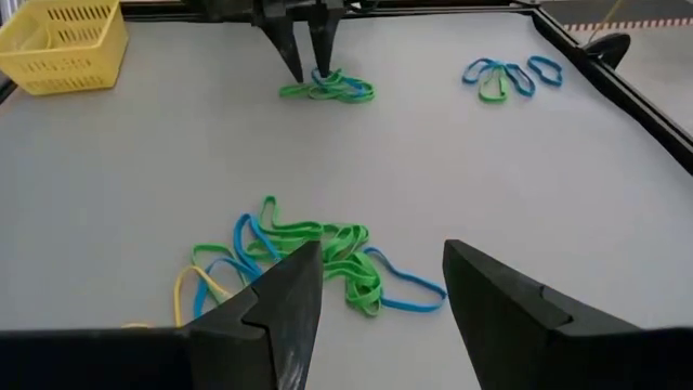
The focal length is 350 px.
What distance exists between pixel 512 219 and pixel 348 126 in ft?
0.619

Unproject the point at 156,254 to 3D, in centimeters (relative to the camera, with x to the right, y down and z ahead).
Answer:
(-15.2, 4.4, 27.4)

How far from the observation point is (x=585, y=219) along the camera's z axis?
30.7cm

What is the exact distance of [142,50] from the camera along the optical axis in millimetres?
486

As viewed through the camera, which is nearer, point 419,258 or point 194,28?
point 419,258

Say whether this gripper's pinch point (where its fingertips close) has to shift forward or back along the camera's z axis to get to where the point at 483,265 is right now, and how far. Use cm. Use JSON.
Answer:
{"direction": "back", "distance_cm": 2.3}

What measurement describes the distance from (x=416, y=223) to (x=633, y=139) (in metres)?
0.277

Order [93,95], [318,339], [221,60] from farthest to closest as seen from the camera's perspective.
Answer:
[221,60], [93,95], [318,339]

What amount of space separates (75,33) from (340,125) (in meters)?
0.399

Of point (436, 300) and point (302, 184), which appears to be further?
point (302, 184)

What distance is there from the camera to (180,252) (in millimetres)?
275

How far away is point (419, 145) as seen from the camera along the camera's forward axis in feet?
1.199

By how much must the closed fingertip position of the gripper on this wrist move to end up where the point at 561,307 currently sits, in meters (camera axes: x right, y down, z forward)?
(0.029, 0.002, -0.043)

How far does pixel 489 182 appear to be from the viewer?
33.3 cm

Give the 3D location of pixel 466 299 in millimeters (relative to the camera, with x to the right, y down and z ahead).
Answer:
(29, 26, 90)

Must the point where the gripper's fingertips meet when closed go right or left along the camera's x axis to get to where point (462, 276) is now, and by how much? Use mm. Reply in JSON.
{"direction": "right", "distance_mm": 18}

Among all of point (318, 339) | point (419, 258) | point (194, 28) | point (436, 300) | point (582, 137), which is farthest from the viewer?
point (194, 28)

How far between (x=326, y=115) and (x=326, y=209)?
0.441 feet

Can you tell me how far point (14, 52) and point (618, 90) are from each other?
0.671 m

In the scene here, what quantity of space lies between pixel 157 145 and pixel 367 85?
0.242m

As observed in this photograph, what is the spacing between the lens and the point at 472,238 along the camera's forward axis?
0.290m

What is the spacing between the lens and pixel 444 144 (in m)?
0.368

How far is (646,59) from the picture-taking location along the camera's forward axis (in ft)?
7.680

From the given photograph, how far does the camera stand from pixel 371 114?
39.9 cm

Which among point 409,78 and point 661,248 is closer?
point 661,248

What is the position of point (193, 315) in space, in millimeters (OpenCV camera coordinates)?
(-109, 81, 242)

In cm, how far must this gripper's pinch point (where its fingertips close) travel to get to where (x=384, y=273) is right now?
16.4
